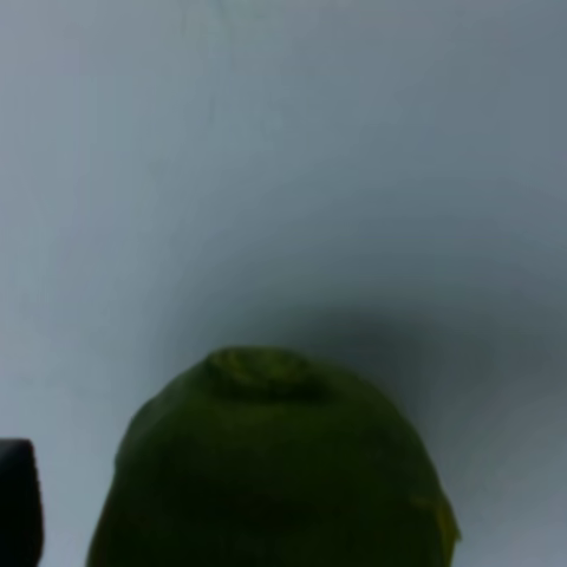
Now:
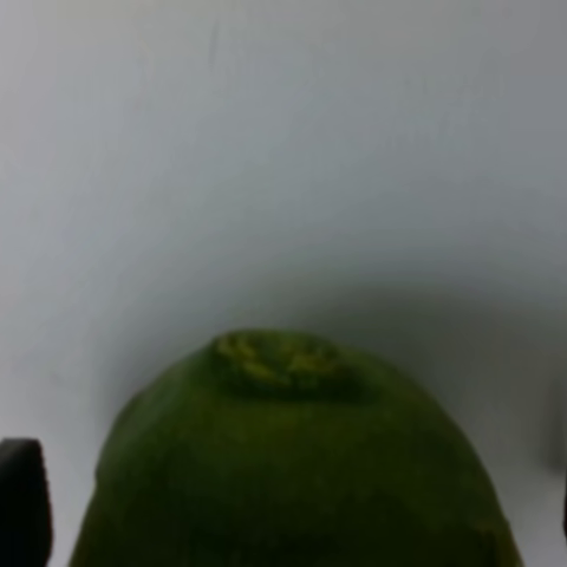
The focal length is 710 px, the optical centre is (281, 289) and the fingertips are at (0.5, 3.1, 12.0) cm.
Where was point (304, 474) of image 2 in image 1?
[277, 460]
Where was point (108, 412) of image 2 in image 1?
[129, 413]
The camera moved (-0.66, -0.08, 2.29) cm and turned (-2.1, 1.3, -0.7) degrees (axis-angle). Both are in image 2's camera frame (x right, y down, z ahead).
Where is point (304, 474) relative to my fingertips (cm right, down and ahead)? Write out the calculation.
Match in image 1: (277, 460)
Lens distortion: small
Without the rotation = (277, 460) rotated by (2.1, -1.3, 0.7) degrees = (259, 433)
Disparity in x = 259 − 304 = -45 px
Pixels from centre = 259 − 281 = -22 px
Depth = (focal length × move right − pixels from centre × move ahead) ÷ disparity = (710 × (-0.66) − (-22) × 2.29) ÷ (-45) = (-468.6 − (-50.38)) ÷ (-45) = -418.22 ÷ (-45) = 9.3 cm
Right of the camera = (x − centre x) × depth ÷ focal length = (304 − 281) × 9.3 ÷ 710 = 0.3 cm
Down from the camera = (y − centre y) × depth ÷ focal length = (474 − 289) × 9.3 ÷ 710 = 2.4 cm
Offset = (right, down, depth) − fingertips = (0.3, 2.4, 9.3) − (0.5, 3.1, 12.0) = (-0.2, -0.7, -2.7) cm
Between the fingers? maybe
